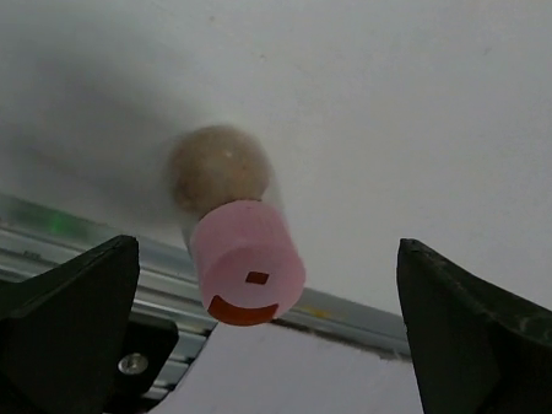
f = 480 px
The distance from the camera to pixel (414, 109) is 12 inches.
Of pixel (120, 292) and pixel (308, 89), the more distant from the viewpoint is pixel (308, 89).
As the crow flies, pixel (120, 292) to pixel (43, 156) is 6 inches.
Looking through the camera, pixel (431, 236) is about 14 inches away.
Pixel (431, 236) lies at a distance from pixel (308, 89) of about 6 inches.
